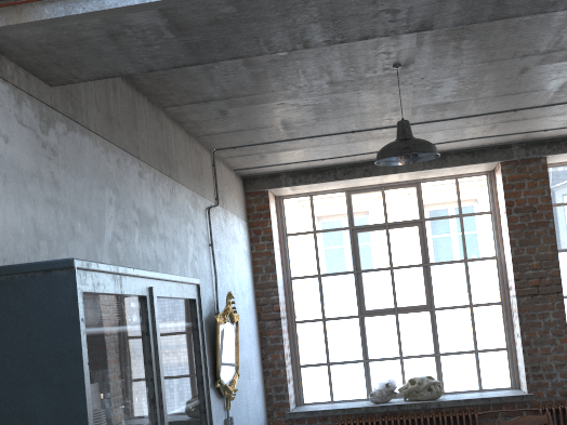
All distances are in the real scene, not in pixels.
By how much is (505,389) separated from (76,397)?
9.95m

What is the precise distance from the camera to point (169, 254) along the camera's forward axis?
25.6 feet

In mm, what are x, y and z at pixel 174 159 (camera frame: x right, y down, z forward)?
(-962, -468, 8456)

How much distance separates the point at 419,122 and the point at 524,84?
1.46 m

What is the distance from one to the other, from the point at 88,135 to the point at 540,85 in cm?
474

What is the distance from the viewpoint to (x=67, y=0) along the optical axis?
14.0ft

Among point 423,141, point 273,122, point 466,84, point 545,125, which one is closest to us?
point 423,141

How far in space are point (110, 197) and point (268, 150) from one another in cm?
463

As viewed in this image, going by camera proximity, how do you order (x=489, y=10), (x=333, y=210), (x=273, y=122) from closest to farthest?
(x=489, y=10), (x=273, y=122), (x=333, y=210)

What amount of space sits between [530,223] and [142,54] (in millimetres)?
8141

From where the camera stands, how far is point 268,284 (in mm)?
12424

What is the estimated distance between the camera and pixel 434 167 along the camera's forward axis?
1224cm

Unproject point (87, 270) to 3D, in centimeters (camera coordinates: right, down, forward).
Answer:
(-78, 23, 376)

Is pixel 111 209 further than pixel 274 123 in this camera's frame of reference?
No

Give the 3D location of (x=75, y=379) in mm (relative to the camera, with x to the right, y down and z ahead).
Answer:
(-782, 626, 3535)

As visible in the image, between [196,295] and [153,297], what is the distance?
44.0 inches

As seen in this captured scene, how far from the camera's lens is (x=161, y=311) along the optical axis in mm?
4994

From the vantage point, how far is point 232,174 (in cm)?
1163

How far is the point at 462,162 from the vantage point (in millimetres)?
12208

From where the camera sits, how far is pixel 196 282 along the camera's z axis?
19.0 feet

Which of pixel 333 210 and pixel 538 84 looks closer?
pixel 538 84

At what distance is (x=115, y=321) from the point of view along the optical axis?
13.6 ft

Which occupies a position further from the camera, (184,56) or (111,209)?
(111,209)
